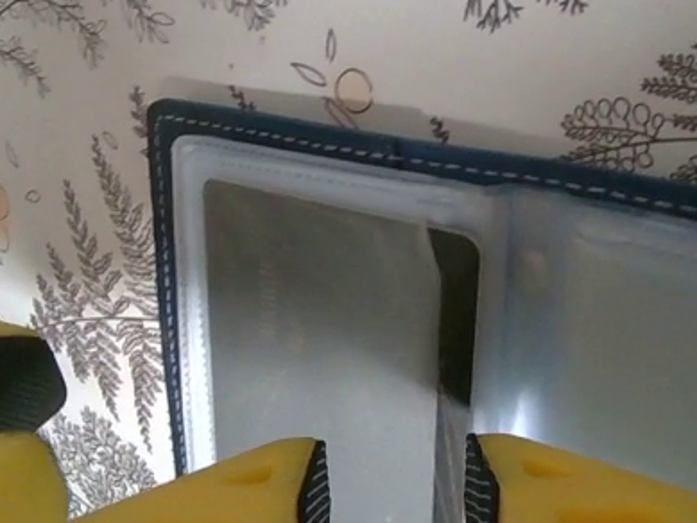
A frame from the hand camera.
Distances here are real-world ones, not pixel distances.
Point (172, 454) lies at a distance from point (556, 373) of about 4 in.
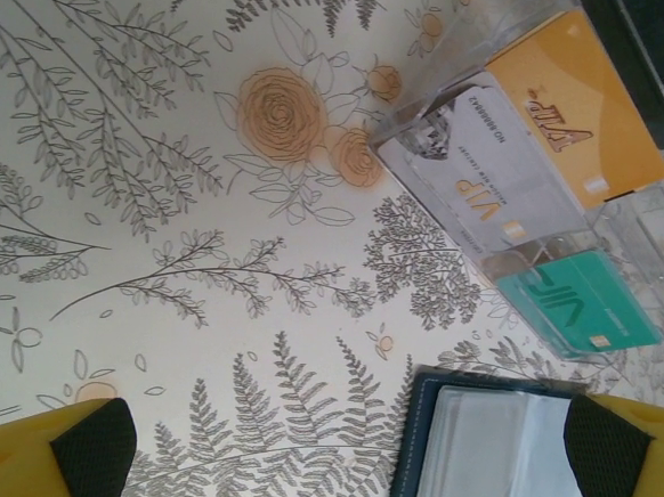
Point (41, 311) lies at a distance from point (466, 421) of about 8 in.
